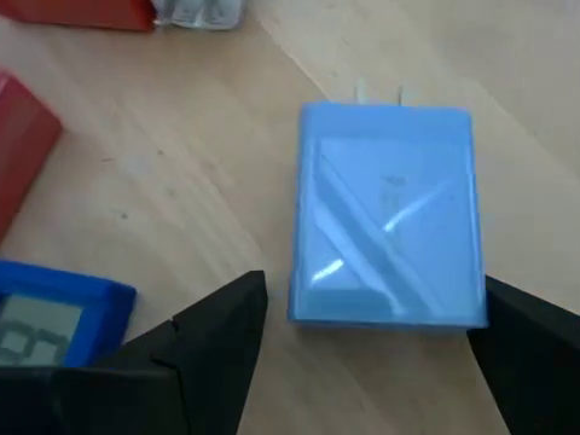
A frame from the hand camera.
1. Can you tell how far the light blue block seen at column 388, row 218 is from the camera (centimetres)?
Depth: 8.4 cm.
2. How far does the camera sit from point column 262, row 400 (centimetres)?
Looks like 10.7 cm.
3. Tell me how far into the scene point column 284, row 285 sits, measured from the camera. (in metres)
Point column 284, row 285 sits about 0.115 m away.
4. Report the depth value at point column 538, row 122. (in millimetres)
It's 126 mm away.
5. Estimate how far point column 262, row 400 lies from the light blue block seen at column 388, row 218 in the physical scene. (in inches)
The distance is about 2.4 in.
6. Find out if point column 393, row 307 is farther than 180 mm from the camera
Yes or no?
no
